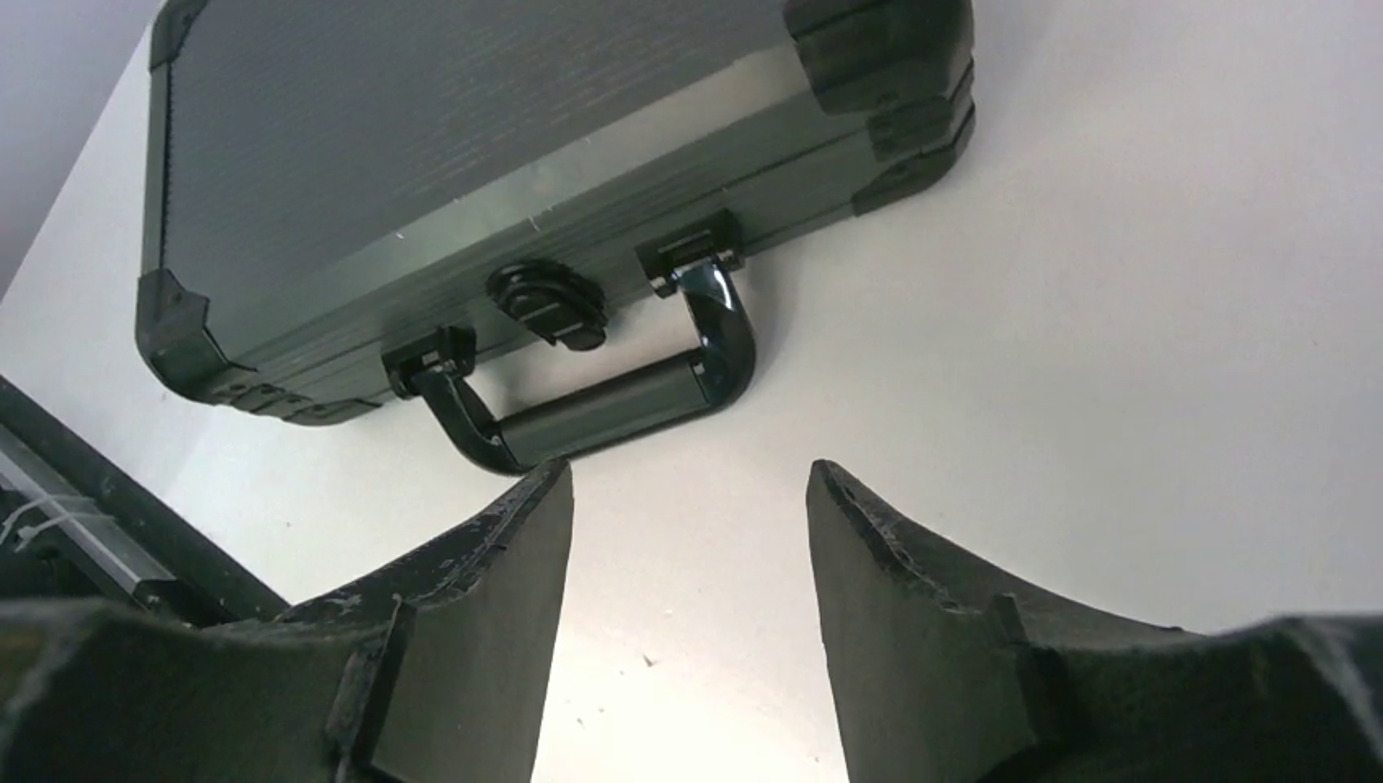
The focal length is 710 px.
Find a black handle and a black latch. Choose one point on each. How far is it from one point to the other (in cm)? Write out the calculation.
Black handle: pixel (689, 384), depth ≈ 26.9 cm
Black latch: pixel (545, 294), depth ≈ 24.7 cm
Difference across the image ≈ 5.9 cm
Depth difference = 26.9 - 24.7 = 2.2 cm
Total distance = √(difference across the image² + depth difference²) = √(5.9² + 2.2²) = 6.3 cm
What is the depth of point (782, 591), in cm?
25.6
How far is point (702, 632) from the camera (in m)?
0.263
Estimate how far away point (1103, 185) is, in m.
0.248
